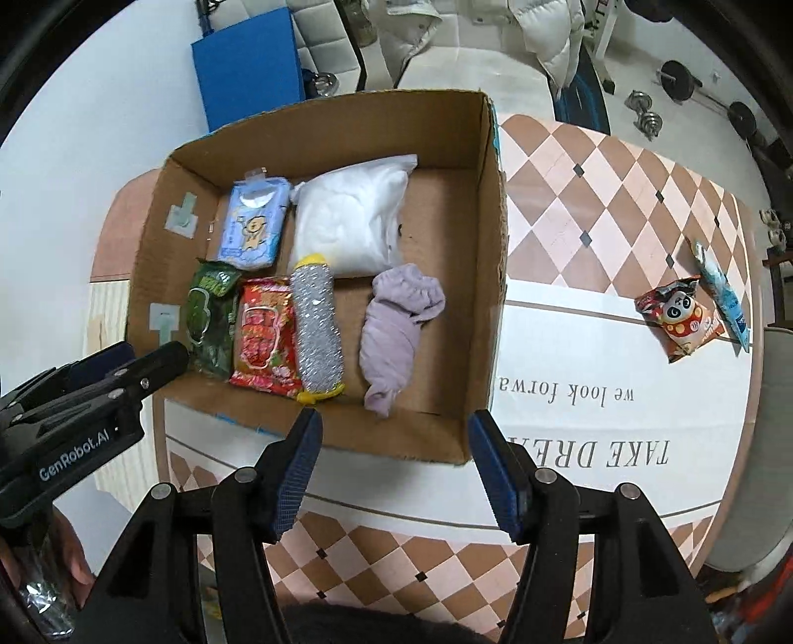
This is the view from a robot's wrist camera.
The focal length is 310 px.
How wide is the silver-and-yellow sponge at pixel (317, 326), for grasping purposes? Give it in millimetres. Roughly 34 mm
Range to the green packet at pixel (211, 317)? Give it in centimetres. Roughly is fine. Roughly 26 cm
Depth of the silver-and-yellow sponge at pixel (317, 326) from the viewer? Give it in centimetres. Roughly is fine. Roughly 23 cm
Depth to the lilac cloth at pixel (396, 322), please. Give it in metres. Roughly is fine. Roughly 0.23 m
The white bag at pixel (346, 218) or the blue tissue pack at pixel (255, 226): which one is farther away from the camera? The blue tissue pack
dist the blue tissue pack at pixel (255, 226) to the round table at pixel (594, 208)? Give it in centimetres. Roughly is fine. Roughly 35 cm
